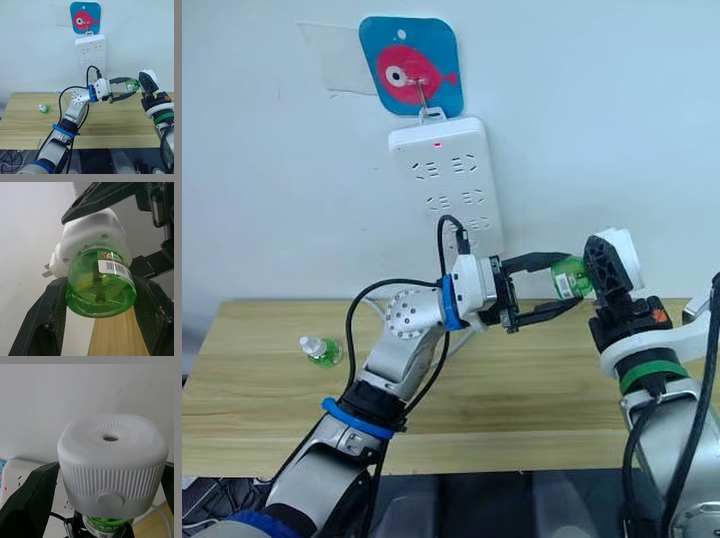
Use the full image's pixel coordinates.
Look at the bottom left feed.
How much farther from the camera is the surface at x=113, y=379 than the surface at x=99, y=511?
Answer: 4.7 inches
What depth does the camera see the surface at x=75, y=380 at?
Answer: 7.7 inches
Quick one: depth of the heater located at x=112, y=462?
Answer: 2.4 inches
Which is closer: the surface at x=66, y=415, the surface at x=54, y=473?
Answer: the surface at x=54, y=473
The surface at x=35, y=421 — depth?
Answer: 9.1 inches
